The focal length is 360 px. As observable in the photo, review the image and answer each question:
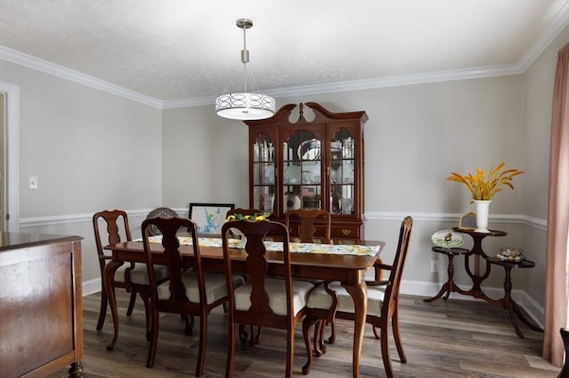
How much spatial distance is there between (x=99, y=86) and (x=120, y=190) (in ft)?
4.09

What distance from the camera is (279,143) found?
13.3 feet

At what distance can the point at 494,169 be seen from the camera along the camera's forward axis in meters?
3.72

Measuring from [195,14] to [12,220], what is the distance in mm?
2507

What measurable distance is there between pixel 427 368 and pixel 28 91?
13.5ft

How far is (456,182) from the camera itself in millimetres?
3848

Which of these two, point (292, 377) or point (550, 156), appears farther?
point (550, 156)

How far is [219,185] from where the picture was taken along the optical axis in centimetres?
483

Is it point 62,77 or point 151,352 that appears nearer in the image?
point 151,352

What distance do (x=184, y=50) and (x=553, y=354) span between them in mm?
3646

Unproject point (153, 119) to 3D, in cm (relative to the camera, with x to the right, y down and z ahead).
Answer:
(-182, -97, 497)

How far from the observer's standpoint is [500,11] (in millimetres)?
2512

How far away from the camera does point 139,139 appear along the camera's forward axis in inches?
187

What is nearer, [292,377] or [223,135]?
[292,377]

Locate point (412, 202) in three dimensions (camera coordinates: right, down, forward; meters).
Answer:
(1.43, 0.15, 4.00)

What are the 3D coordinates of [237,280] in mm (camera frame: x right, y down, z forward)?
(-354, 683, 2654)

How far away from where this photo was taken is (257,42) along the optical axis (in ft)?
9.92

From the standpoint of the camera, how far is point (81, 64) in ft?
11.6

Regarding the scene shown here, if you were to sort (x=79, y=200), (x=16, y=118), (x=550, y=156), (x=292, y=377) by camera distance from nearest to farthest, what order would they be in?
(x=292, y=377)
(x=550, y=156)
(x=16, y=118)
(x=79, y=200)

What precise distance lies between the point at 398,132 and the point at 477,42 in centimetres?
123

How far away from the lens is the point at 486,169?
3.76m

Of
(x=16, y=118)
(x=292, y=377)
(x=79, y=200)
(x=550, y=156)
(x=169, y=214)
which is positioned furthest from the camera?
(x=169, y=214)

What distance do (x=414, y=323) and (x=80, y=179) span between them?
3.70m
